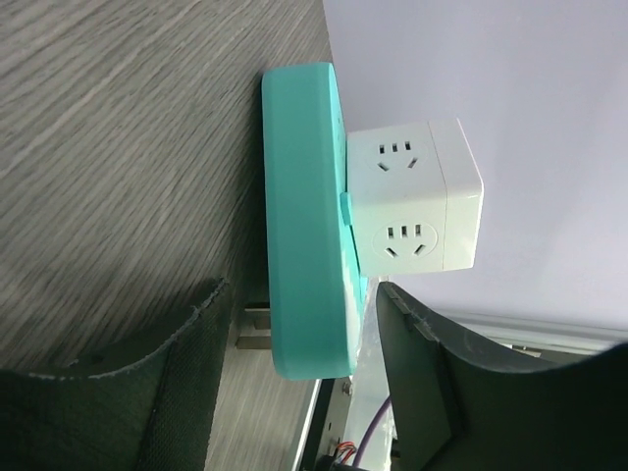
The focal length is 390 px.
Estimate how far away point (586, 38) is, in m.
0.265
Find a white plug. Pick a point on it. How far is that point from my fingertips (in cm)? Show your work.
Where the fingertips would meet: at (306, 285), depth ≈ 14.9 cm
White plug: at (413, 176), depth ≈ 17.3 cm
Ahead = object depth - fingertip depth = 17.3 - 14.9 = 2.4 cm
Right of the fingertips ≈ 4.8 cm
Down from the fingertips ≈ -4.6 cm
Distance = sqrt(ahead^2 + right^2 + down^2) = sqrt(2.4^2 + 4.8^2 + (-4.6)^2) = 7.1 cm
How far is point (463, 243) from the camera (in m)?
0.186
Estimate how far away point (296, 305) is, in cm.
15.0
